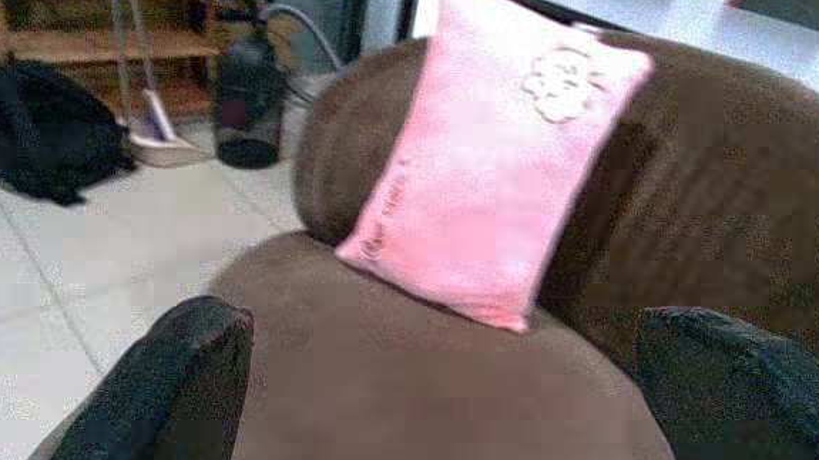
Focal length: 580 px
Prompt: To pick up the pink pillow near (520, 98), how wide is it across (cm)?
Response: About 23.4 cm.

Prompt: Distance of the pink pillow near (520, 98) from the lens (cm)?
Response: About 67.1 cm.

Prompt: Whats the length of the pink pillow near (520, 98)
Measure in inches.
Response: About 14.5 in.

